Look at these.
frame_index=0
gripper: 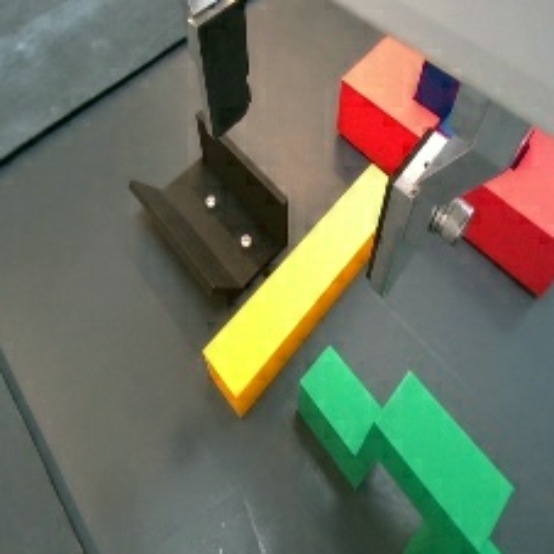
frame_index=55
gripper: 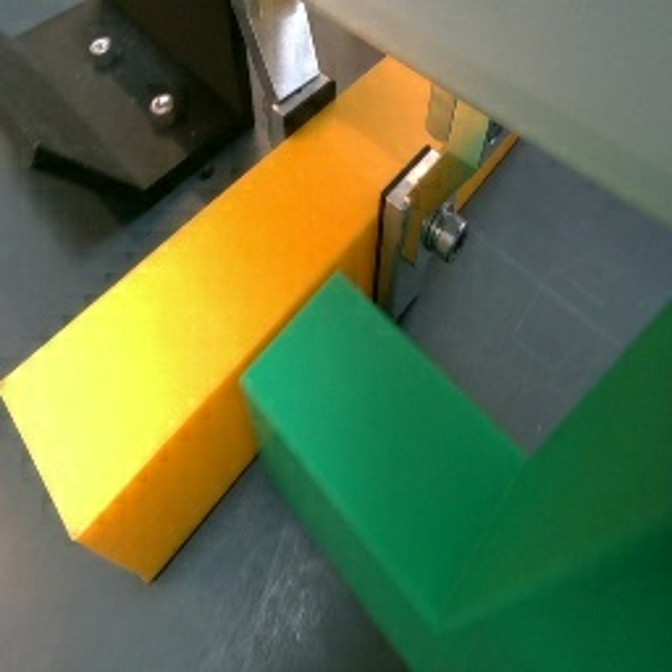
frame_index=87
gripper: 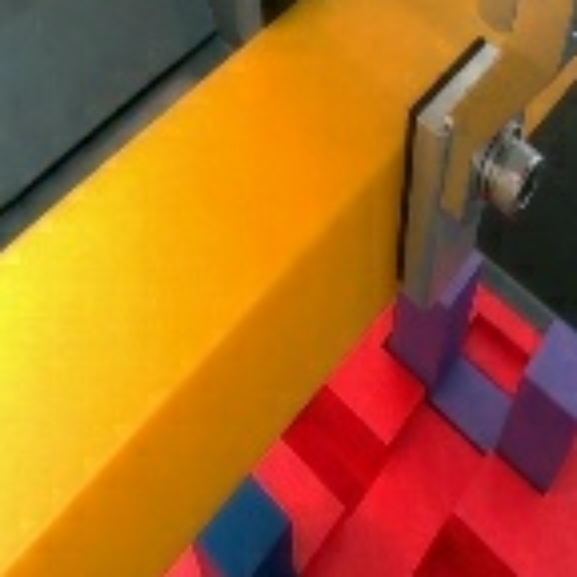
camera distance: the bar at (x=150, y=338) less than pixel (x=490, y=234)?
yep

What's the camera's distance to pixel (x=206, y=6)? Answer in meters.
roughly 0.553 m

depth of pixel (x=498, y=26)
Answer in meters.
roughly 0.119 m

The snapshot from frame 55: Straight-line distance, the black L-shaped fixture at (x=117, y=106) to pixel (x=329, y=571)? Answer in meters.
roughly 0.172 m

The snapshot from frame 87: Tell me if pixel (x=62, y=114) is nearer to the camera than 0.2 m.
nope

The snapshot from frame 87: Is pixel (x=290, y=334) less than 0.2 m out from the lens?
yep

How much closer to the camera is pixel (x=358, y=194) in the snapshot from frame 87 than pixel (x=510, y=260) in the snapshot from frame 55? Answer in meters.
0.048 m

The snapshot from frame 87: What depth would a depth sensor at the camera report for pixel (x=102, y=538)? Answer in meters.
roughly 0.093 m

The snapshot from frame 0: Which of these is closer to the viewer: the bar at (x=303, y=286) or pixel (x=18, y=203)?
the bar at (x=303, y=286)

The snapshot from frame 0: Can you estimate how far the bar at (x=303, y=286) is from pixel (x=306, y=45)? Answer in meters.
roughly 0.298 m

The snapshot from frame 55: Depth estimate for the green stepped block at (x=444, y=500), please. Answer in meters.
roughly 0.073 m

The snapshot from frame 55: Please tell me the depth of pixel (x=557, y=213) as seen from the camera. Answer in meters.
roughly 0.165 m

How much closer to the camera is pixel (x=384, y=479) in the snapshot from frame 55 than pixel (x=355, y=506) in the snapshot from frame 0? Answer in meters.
0.193 m

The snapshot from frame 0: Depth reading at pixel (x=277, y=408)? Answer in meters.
roughly 0.296 m

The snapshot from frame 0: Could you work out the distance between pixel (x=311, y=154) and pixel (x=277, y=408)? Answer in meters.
roughly 0.208 m

